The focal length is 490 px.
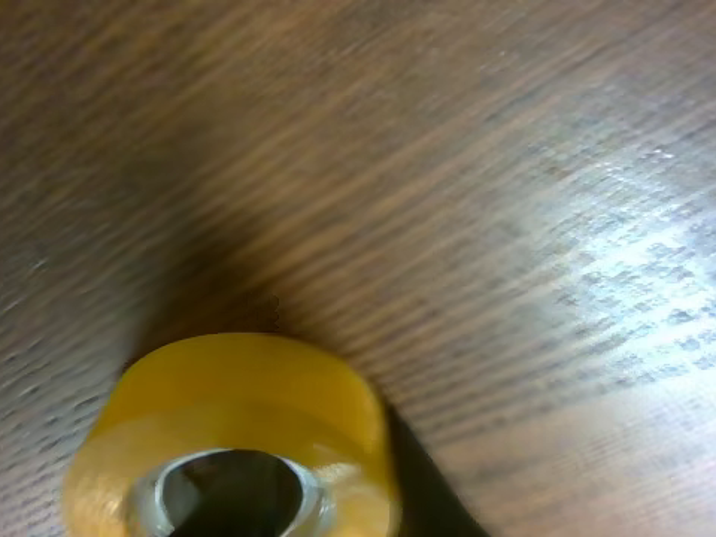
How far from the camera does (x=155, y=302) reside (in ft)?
0.272

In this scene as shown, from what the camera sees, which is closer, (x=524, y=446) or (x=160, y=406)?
(x=160, y=406)

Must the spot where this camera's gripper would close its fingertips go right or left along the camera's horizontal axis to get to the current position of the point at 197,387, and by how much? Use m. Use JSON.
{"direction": "left", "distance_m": 0.019}

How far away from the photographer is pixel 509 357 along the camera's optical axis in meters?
0.092

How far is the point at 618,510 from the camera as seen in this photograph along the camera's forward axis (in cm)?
11.2

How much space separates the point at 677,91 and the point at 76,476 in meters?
0.109

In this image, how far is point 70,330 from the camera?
8.4 centimetres

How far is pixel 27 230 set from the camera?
76mm

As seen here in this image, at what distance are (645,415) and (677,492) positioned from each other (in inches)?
1.04

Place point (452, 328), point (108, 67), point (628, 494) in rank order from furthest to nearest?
point (628, 494), point (452, 328), point (108, 67)

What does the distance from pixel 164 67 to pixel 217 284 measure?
1.37 inches

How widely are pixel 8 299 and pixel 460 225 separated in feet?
0.259

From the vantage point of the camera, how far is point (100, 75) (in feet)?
0.220

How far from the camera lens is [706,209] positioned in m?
0.081

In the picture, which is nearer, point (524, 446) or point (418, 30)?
point (418, 30)

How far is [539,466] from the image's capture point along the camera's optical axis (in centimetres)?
10.5

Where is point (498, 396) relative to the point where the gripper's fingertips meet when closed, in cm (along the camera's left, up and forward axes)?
(-3.3, 1.0, 0.1)

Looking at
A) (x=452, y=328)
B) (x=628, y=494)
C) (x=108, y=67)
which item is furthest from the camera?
(x=628, y=494)

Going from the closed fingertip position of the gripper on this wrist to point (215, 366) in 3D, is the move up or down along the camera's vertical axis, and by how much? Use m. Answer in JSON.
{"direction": "up", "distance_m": 0.019}

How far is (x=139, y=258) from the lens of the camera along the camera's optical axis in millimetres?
79

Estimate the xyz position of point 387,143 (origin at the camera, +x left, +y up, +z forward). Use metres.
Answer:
(-0.004, 0.019, 0.074)

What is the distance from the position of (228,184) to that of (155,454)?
4.3cm

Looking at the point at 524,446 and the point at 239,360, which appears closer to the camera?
the point at 239,360

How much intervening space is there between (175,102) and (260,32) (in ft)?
0.052

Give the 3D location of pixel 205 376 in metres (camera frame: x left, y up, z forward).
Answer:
(0.024, -0.017, 0.074)

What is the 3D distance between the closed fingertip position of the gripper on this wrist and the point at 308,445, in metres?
0.025

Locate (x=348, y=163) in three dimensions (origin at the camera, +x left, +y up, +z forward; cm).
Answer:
(0.2, 1.6, 7.5)
